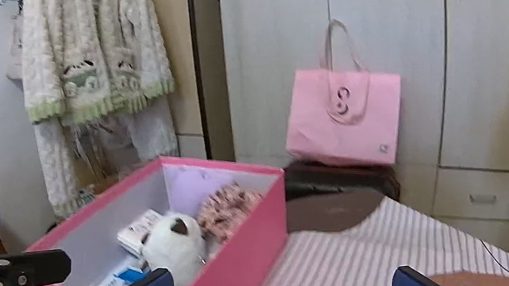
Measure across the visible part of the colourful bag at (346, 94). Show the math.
Real span ≈ 30.8 cm
Edge pixels: (293, 88), (400, 100)
Apparent span = √((400 − 293)² + (100 − 88)²) = 108 px
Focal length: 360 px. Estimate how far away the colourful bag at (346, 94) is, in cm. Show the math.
Distance from the camera = focal length × real span ÷ apparent span = 360 × 30.8 ÷ 108 = 102.7 cm
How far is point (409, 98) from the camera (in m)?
1.002
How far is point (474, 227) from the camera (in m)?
1.122
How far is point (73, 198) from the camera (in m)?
1.049
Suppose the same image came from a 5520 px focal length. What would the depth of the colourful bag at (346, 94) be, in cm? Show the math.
Distance from the camera = focal length × real span ÷ apparent span = 5520 × 30.8 ÷ 108 = 1574.2 cm
